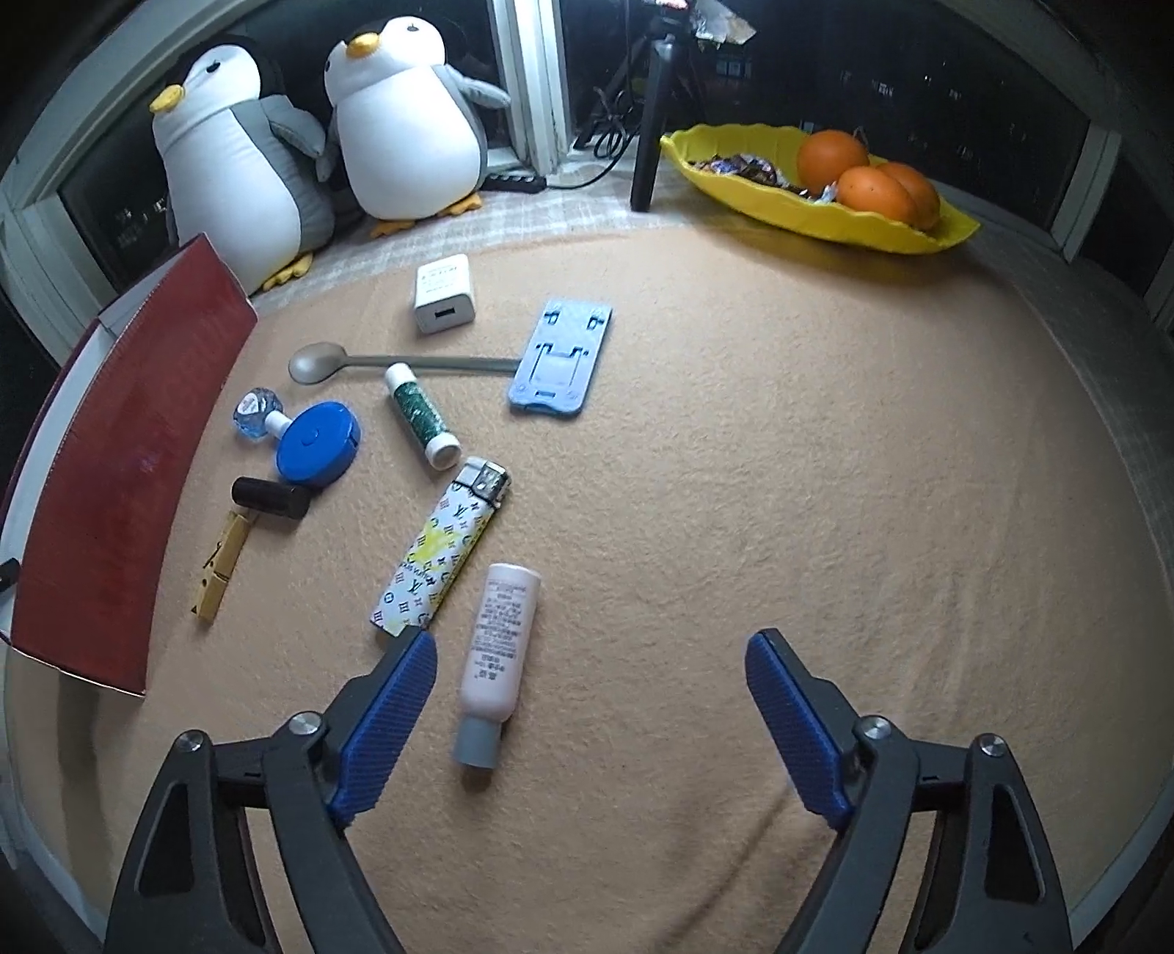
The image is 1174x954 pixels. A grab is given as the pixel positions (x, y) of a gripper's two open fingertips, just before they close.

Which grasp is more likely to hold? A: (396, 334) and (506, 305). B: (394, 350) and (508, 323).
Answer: A

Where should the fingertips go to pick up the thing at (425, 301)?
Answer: [[406, 313], [492, 288]]

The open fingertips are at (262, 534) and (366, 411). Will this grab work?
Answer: Yes

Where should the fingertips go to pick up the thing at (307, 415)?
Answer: [[266, 531], [349, 404]]

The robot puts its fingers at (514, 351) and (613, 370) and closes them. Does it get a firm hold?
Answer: Yes

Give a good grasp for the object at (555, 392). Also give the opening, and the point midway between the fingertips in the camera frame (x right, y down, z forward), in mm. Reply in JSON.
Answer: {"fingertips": [[511, 350], [619, 361]], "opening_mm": 59, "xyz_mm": [-13, -80, 226]}

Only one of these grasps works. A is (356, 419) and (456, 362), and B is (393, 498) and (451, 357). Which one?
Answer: B

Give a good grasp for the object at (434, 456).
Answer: [[390, 437], [452, 398]]

